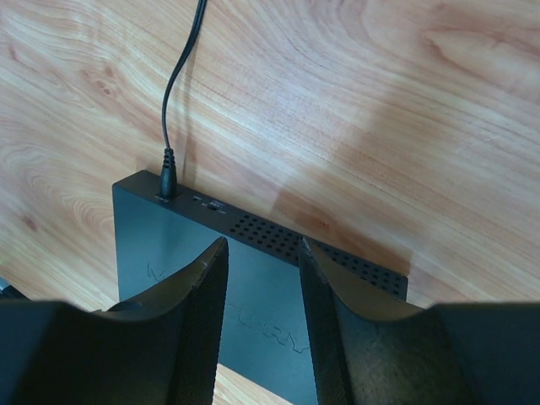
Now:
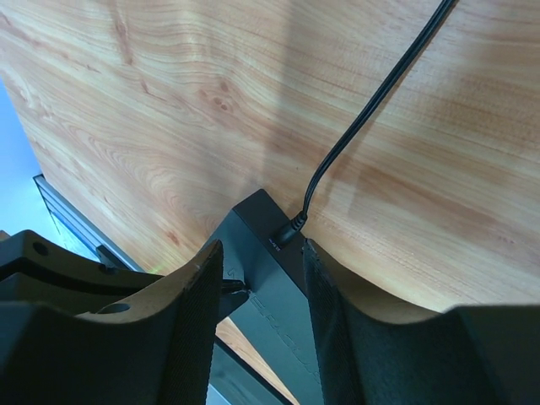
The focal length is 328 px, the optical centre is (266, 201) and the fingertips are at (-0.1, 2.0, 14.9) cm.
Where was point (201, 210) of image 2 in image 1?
[69, 192]
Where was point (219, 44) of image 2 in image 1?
[108, 30]
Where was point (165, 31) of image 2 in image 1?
[48, 2]
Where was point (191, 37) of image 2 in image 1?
[78, 16]
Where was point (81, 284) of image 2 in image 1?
out of view
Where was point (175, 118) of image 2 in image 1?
[48, 93]
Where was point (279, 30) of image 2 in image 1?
[168, 33]
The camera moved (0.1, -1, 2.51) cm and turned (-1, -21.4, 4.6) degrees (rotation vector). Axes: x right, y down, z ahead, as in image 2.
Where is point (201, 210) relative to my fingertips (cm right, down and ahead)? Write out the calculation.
Match in image 1: (69, 192)
Lens distortion: small
With the camera's turn undone = (69, 192) rotated by (1, 21.4, -4.6) degrees = (210, 197)
Parallax in y = 197 − 210 = -13 px
Pixels from centre = 197 − 201 = -4 px
Depth = (focal length × move down − pixels from centre × move ahead) ÷ parallax = (328 × (-1) − (-4) × 2.51) ÷ (-13) = (-328 − (-10.04)) ÷ (-13) = -317.96 ÷ (-13) = 24.5 cm
Right of the camera = (x − centre x) × depth ÷ focal length = (201 − 266) × 24.5 ÷ 328 = -4.9 cm
Down from the camera = (y − centre y) × depth ÷ focal length = (210 − 201) × 24.5 ÷ 328 = 0.7 cm
From the fingertips = (right, down, depth) − fingertips = (-4.9, 0.7, 24.5) − (-0.1, 2.0, 14.9) = (-4.8, -1.3, 9.6) cm
Between the fingers? no
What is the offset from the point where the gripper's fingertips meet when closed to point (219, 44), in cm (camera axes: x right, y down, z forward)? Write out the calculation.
Match in image 1: (108, 30)
Lens distortion: small, but the shift is too small to rely on once the turn is undone
Depth by eye ≈ 15.9 cm
Right of the camera = (x − centre x) × depth ÷ focal length = (219 − 266) × 15.9 ÷ 328 = -2.3 cm
Down from the camera = (y − centre y) × depth ÷ focal length = (44 − 201) × 15.9 ÷ 328 = -7.6 cm
From the fingertips = (right, down, depth) − fingertips = (-2.3, -7.6, 15.9) − (-0.1, 2.0, 14.9) = (-2.2, -9.6, 1.0) cm
Between the fingers? no
